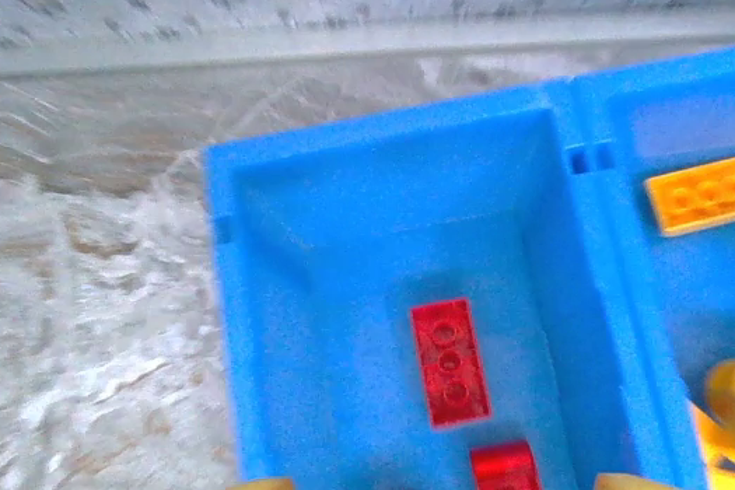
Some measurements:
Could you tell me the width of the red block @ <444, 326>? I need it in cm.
3.0 centimetres

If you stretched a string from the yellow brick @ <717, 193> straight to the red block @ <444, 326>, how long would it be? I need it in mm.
167 millimetres

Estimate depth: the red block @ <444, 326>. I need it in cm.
29.2 centimetres

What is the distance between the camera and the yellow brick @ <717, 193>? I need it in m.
0.301 metres

